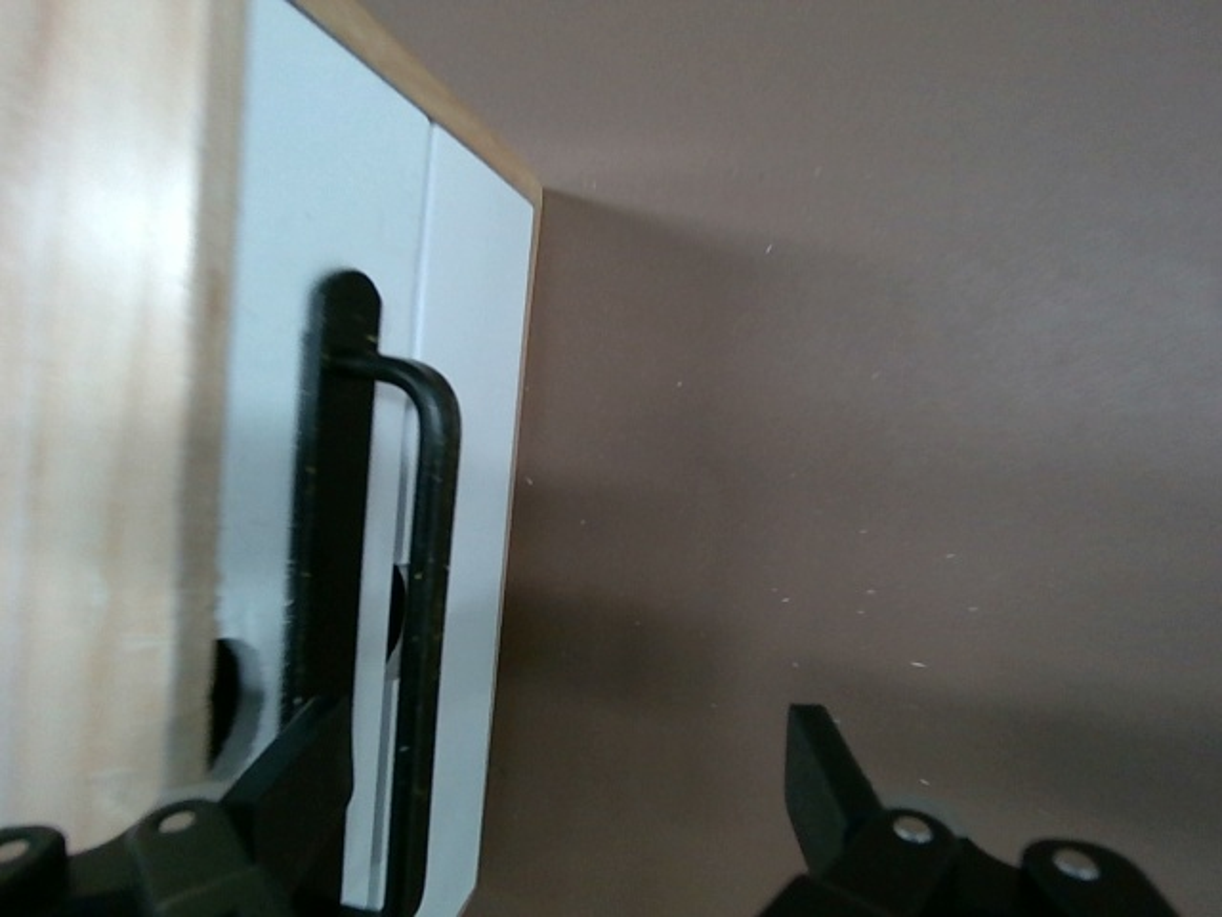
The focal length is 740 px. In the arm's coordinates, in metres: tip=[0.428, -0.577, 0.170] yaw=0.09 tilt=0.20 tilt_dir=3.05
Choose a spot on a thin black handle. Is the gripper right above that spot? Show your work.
Thin black handle: at (436, 612)
Going straight down, the gripper lands at: (670, 580)
Gap right in the image ~ -0.042 m
Gap up in the image ~ 0.024 m (as if seen from straight overhead; perspective puts the point's pixel below the landing spot)
Image right, in the arm's axes = (cos(yaw), sin(yaw)) = (cos(0.09), sin(0.09)) = (0.996, 0.090)
Image up, in the arm's axes = (-sin(yaw), cos(yaw)) = (-0.090, 0.996)
Move = gap right * image right + gap up * image up = -0.042 * (0.996, 0.090) + 0.024 * (-0.090, 0.996) = (-0.044, 0.020) m
New position = tip + move = (0.428, -0.577) + (-0.044, 0.020) = (0.384, -0.557) m
Length of the move = sqrt((-0.044)**2 + 0.020**2) = 0.048 m
Lined up (within 0.02 m)? 0.048 >= 0.02, so no
